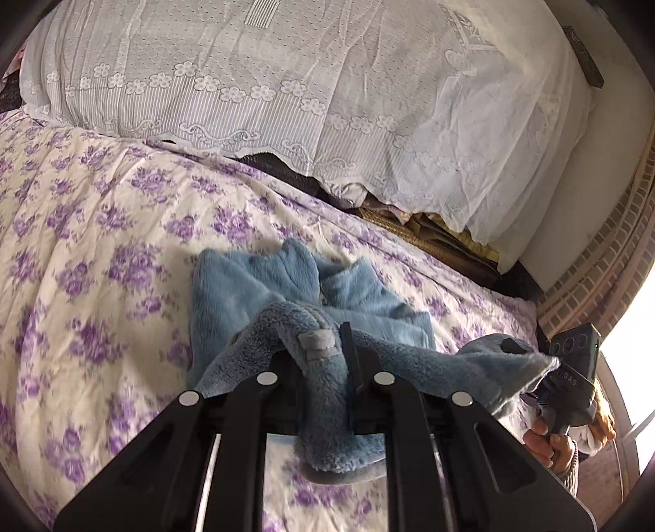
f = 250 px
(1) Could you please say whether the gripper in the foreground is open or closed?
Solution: The gripper is partly open, with blue fabric between its two jaws.
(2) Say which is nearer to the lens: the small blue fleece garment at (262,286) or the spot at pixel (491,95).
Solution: small blue fleece garment at (262,286)
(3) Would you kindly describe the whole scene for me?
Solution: A black gripper is working with a soft blue garment on a bed-like surface covered in a cream cloth with purple flowers. Behind it is a large pile covered by a white, lace-patterned cloth. On the right, a person's hand holds another black device near the garment, with a patterned curtain and a bright opening beyond.
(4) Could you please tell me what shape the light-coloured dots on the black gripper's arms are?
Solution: Round, like small discs
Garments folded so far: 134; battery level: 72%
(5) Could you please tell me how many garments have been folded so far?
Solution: 134 garments
